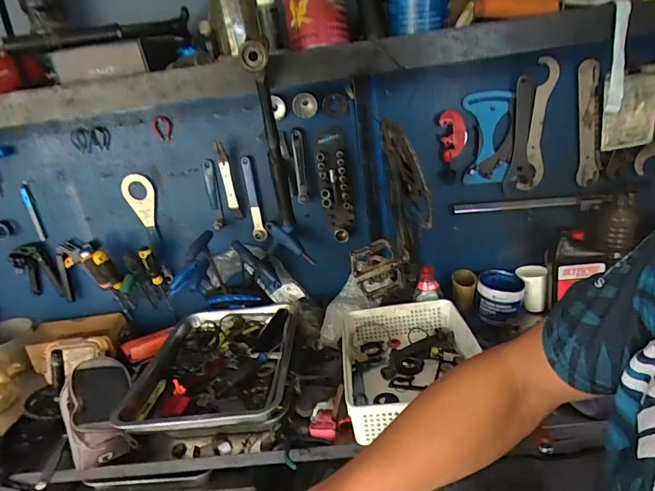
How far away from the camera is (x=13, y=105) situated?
708mm

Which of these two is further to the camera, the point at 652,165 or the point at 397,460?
the point at 652,165

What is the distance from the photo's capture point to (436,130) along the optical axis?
0.915 meters

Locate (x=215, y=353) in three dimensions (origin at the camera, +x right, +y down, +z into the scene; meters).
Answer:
(-0.243, 0.234, 0.927)

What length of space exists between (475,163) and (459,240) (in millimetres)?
187

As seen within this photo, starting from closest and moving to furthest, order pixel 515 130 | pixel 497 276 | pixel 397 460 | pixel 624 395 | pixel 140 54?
1. pixel 624 395
2. pixel 397 460
3. pixel 140 54
4. pixel 515 130
5. pixel 497 276

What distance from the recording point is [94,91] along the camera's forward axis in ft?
2.338

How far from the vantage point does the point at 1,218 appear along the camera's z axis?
1003mm

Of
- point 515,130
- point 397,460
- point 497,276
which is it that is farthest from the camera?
point 497,276

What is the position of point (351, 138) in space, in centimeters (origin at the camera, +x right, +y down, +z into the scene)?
(5.4, -23.7, 95.0)

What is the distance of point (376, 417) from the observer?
0.673m

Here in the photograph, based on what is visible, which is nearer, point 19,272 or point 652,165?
point 652,165

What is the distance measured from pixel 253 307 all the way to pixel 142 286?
0.904ft

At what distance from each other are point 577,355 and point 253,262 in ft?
2.357

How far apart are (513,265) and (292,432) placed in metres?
0.640

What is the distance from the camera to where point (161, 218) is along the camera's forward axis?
3.370 ft

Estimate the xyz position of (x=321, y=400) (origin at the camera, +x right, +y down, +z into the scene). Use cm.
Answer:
(-1.0, 27.9, 77.4)

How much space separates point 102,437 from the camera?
708mm

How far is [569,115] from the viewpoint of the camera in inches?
35.91

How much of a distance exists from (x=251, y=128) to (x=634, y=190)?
2.759 feet

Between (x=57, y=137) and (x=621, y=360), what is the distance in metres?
1.077

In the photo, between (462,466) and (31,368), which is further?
(31,368)

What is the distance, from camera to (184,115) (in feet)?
3.066
